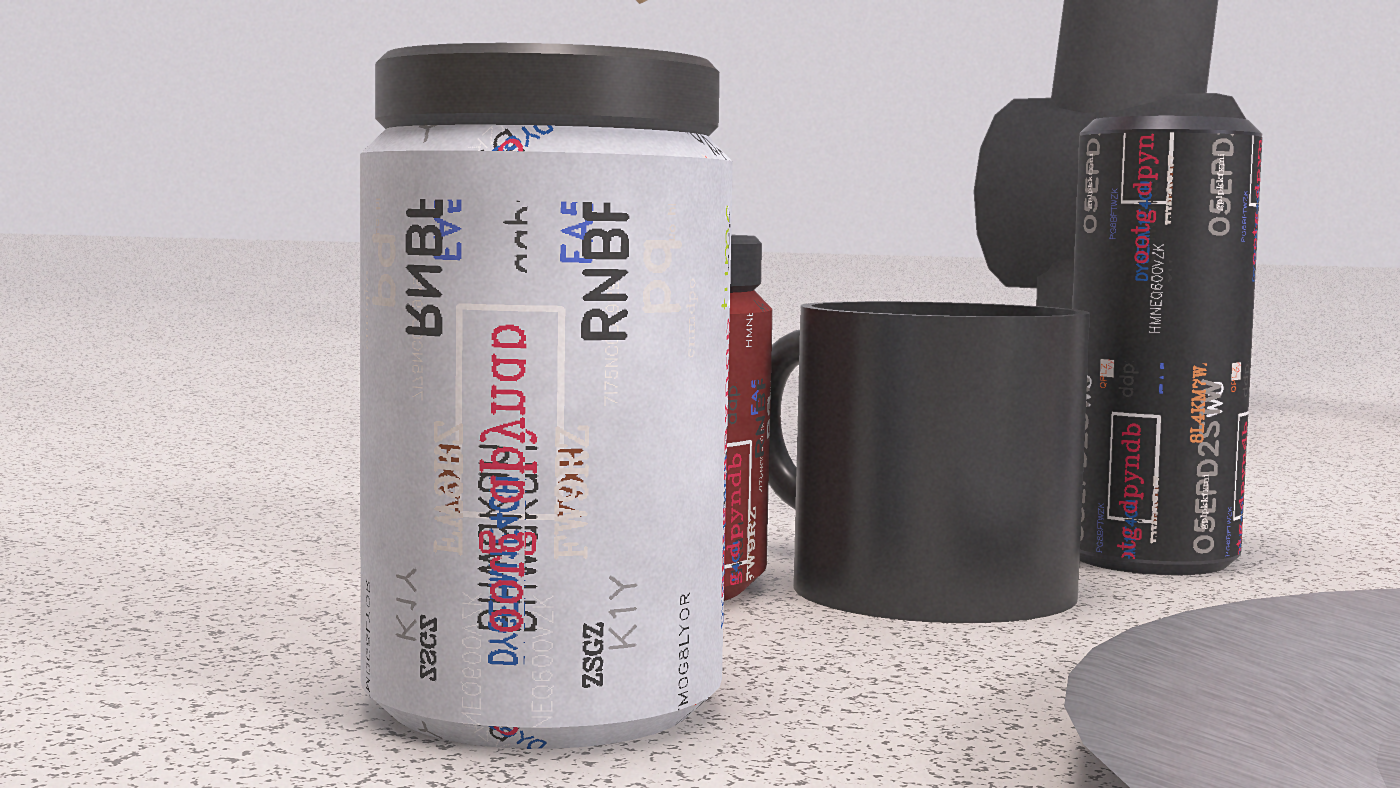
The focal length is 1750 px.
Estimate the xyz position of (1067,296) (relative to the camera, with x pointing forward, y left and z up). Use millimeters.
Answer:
(874, -184, 49)

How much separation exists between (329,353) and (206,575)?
2.546ft

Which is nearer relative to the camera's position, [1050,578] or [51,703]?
[51,703]

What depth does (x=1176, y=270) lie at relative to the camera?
1.647 feet

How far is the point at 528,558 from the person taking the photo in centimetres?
32.6

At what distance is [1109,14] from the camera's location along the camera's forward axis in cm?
86.8

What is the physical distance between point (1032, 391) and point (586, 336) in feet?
0.534

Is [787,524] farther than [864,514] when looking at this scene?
Yes

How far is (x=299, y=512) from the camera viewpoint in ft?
1.947

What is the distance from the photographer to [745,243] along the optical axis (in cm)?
46.0

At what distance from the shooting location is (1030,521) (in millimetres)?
451

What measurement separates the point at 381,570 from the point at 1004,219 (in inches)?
23.37

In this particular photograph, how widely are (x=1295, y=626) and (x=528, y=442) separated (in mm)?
186

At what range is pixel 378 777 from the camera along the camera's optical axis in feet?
1.042

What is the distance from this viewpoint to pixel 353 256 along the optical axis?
12.666 feet

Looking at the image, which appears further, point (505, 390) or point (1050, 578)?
point (1050, 578)

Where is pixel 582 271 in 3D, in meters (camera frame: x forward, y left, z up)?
(0.322, 0.022, 0.023)
